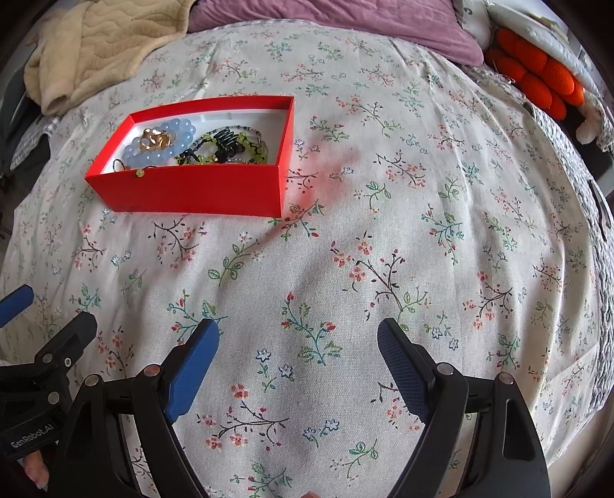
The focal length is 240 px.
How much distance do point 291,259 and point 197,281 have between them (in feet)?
0.241

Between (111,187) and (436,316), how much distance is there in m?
0.290

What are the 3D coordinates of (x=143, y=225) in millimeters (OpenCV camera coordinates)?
(-146, -32, 183)

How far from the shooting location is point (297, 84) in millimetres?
258

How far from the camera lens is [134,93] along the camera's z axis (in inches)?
10.86

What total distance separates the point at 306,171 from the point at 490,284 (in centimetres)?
20.4

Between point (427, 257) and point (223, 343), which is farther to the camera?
point (427, 257)

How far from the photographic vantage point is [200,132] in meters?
0.180

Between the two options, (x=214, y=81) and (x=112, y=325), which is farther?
(x=214, y=81)

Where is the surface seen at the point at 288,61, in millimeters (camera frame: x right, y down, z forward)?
(-20, -308, 270)

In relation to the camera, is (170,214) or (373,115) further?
(373,115)

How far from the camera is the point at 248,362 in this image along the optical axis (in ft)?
0.479

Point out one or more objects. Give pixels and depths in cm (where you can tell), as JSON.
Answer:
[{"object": "red box", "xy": [191, 189], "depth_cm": 15.7}, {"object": "purple pillow", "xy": [345, 23]}, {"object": "pale blue bead bracelet", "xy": [153, 153]}, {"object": "orange knobbly cushion", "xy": [537, 80]}, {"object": "beige blanket", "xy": [100, 41]}]

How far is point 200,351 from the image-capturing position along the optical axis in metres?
0.088

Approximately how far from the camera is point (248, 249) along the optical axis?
177 millimetres

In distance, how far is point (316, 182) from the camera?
203 mm

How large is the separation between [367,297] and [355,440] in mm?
103

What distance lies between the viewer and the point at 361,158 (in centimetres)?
21.1
